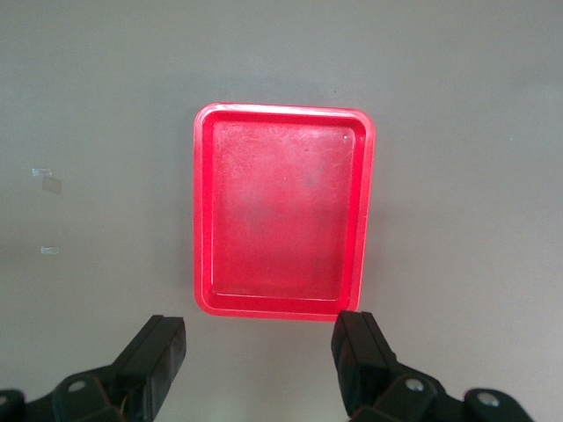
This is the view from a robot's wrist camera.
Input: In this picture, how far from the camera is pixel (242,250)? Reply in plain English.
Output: Pixel (242,250) is at a depth of 558 mm.
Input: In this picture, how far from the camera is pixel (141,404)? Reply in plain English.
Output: Pixel (141,404) is at a depth of 139 mm.
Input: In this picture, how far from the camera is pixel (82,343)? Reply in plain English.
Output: Pixel (82,343) is at a depth of 599 mm.
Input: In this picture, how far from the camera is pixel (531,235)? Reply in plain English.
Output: Pixel (531,235) is at a depth of 544 mm.
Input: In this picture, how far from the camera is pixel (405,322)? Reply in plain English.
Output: Pixel (405,322) is at a depth of 578 mm.
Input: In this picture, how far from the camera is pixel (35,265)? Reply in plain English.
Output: Pixel (35,265) is at a depth of 573 mm.
